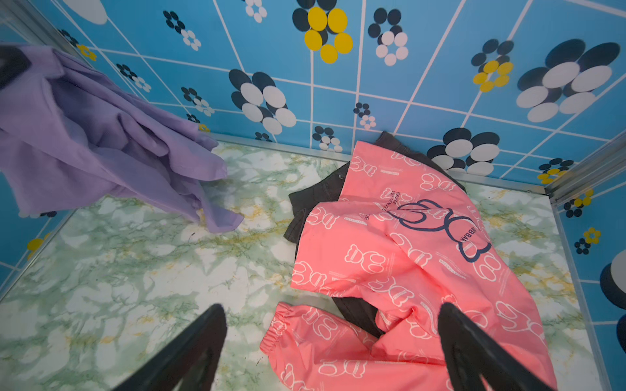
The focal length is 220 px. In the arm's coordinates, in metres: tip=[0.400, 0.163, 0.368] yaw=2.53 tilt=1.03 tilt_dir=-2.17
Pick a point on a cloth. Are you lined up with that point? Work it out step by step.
Cloth: pixel (357, 310)
Where the gripper would land if it went straight down: (331, 330)
Error right in the image: about 0.047 m
Error up in the image: about 0.029 m
Image right, in the arm's axes = (cos(yaw), sin(yaw)) = (cos(2.53), sin(2.53)) = (-0.819, 0.574)
Image up, in the arm's axes = (-sin(yaw), cos(yaw)) = (-0.574, -0.819)
Move = error right * image right + error up * image up = 0.047 * (-0.819, 0.574) + 0.029 * (-0.574, -0.819) = (-0.055, 0.003) m
Goal = tip + move = (0.400, 0.163) + (-0.055, 0.003) = (0.345, 0.166) m
Length of the move = sqrt((-0.055)^2 + 0.003^2) = 0.055 m
Lined up (within 0.02 m)? 0.055 >= 0.02, so no
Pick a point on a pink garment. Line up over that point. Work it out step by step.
Pink garment: pixel (394, 246)
Where the gripper would land if it went straight down: (331, 330)
Error right in the image: about 0.102 m
Error up in the image: about 0.105 m
Image right, in the arm's axes = (cos(yaw), sin(yaw)) = (cos(2.53), sin(2.53)) = (-0.819, 0.574)
Image up, in the arm's axes = (-sin(yaw), cos(yaw)) = (-0.574, -0.819)
Move = error right * image right + error up * image up = 0.102 * (-0.819, 0.574) + 0.105 * (-0.574, -0.819) = (-0.144, -0.027) m
Goal = tip + move = (0.400, 0.163) + (-0.144, -0.027) = (0.256, 0.136) m
Length of the move = sqrt((-0.144)^2 + (-0.027)^2) = 0.147 m
Already lined up (within 0.02 m)? 0.147 >= 0.02, so no
